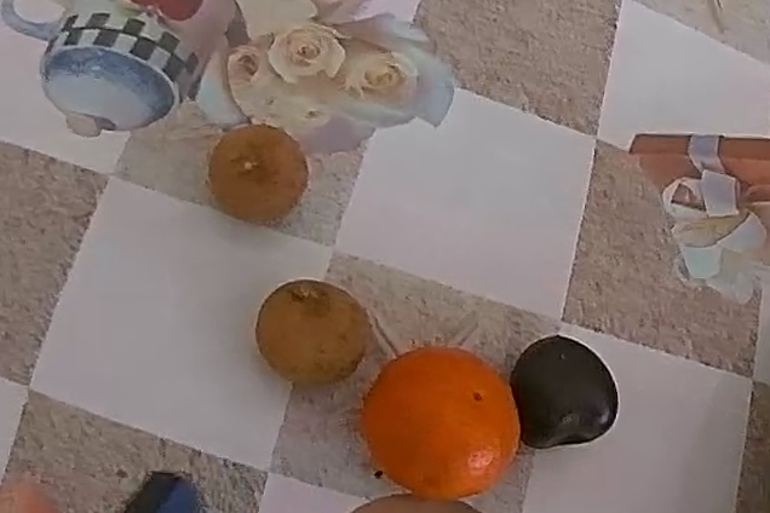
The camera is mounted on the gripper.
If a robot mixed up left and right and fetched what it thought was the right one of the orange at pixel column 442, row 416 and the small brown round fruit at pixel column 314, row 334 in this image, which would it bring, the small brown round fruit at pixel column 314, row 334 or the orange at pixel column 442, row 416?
the small brown round fruit
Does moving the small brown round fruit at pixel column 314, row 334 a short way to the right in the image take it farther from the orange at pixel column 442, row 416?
no
